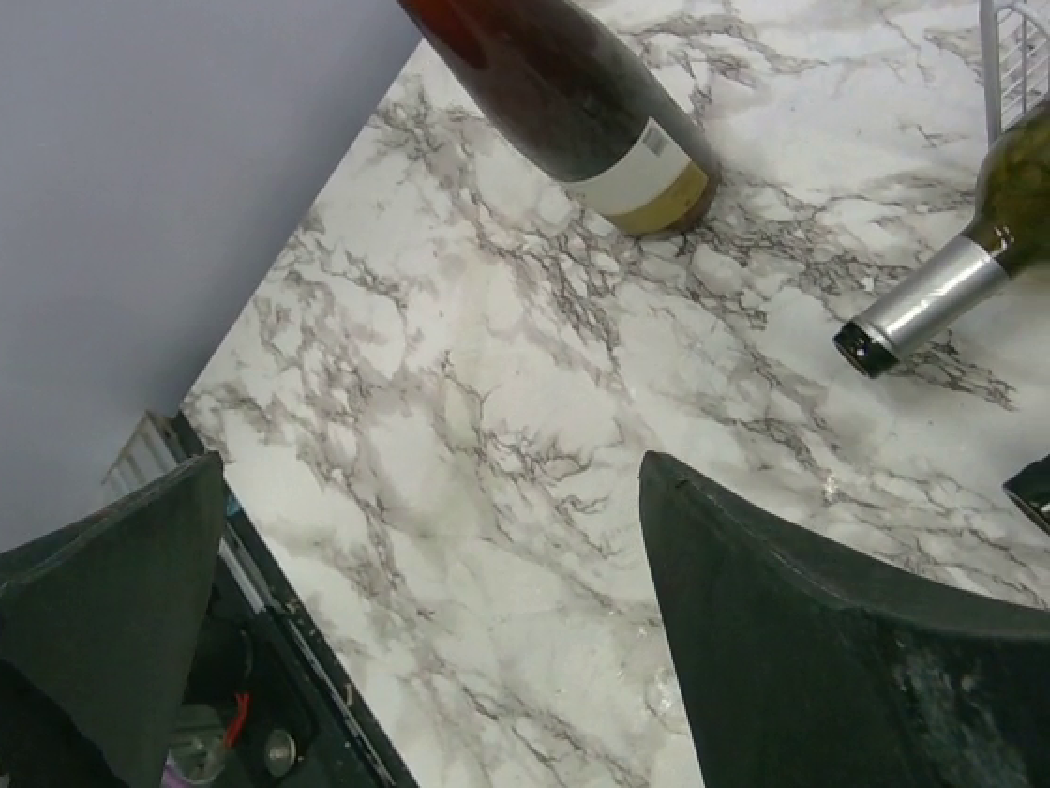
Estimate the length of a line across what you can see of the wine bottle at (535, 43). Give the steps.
True size ≈ 6.2 cm
Edge pixels: (477, 102), (575, 4)
Size in pixels = √((575 − 477)² + (102 − 4)²) = 139 px
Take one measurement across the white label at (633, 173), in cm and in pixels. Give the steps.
True size ≈ 5.7 cm
Edge pixels: (589, 206), (675, 142)
Size in pixels = √((675 − 589)² + (206 − 142)²) = 107 px
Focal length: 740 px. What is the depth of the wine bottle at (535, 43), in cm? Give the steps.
Distance = focal length × true size / size in pixels = 740 × 6.2 / 139 = 33.0 cm
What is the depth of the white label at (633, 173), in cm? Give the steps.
Distance = focal length × true size / size in pixels = 740 × 5.7 / 107 = 39.4 cm
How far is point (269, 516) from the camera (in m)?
0.612
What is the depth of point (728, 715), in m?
0.099
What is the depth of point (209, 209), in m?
0.681
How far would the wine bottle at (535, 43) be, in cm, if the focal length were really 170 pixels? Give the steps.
Distance = focal length × true size / size in pixels = 170 × 6.2 / 139 = 7.6 cm
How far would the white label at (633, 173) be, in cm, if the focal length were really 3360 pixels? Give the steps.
Distance = focal length × true size / size in pixels = 3360 × 5.7 / 107 = 179.0 cm
